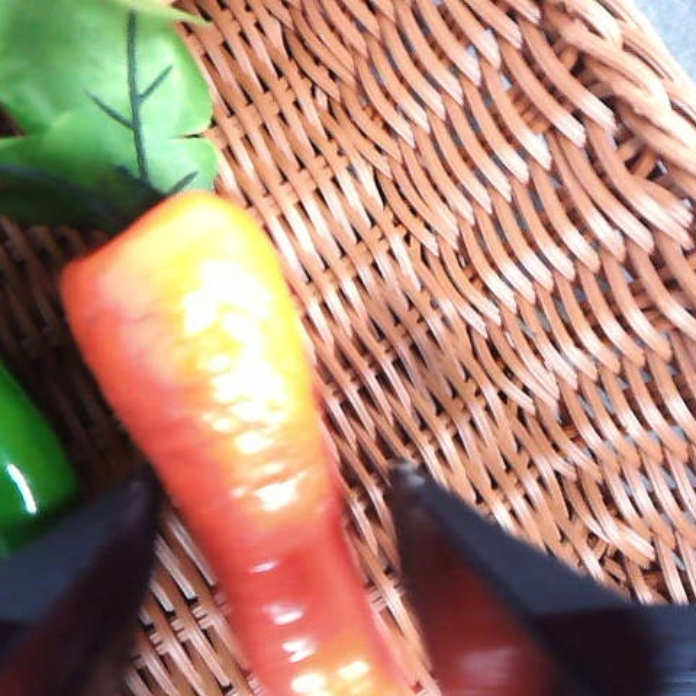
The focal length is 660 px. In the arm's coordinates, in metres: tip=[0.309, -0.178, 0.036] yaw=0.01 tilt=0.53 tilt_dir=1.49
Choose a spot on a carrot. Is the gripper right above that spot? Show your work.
Carrot: pixel (229, 421)
Spot straight below the gripper: (276, 482)
Error right in the picture ≈ -0.010 m
Error up in the picture ≈ 0.011 m
Picture right, in the arm's axes = (cos(yaw), sin(yaw)) = (cos(0.01), sin(0.01)) = (1.000, 0.010)
Picture up, in the arm's axes = (-sin(yaw), cos(yaw)) = (-0.010, 1.000)
Move = error right · picture right + error up · picture up = -0.010 · (1.000, 0.010) + 0.011 · (-0.010, 1.000) = (-0.010, 0.011) m
Target = tip + move = (0.309, -0.178) + (-0.010, 0.011) = (0.299, -0.167) m
Length of the move = √((-0.010)² + 0.011²) = 0.015 m
Lined up (within 0.02 m)? 0.015 < 0.02, so yes
